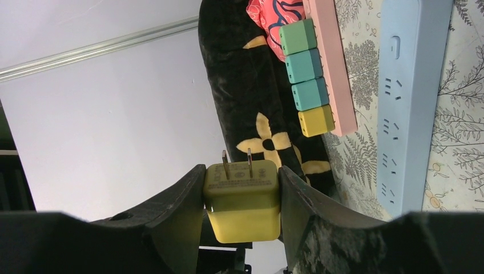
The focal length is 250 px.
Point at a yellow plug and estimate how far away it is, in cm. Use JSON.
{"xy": [241, 186], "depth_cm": 12.7}
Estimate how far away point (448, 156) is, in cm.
21.6
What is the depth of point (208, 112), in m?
0.829
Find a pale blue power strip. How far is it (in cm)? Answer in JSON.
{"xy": [415, 19], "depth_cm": 17.6}
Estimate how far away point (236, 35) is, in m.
0.553
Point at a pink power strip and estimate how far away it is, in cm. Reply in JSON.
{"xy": [342, 114], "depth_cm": 35.7}
